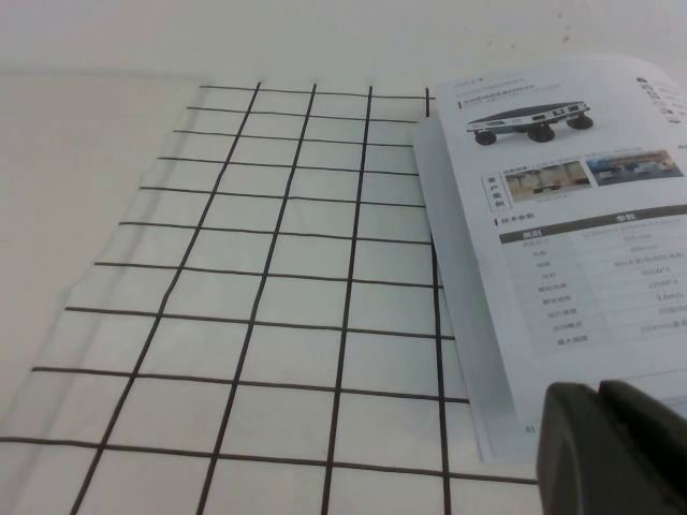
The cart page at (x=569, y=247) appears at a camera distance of 33.0 centimetres.
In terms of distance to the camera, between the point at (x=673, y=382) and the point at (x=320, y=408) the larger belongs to the point at (x=320, y=408).
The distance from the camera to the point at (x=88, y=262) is 39.4 centimetres.
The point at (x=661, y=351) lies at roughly 27.3 centimetres from the camera.
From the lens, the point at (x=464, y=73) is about 57.9 centimetres away.
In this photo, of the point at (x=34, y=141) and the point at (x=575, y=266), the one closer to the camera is the point at (x=575, y=266).
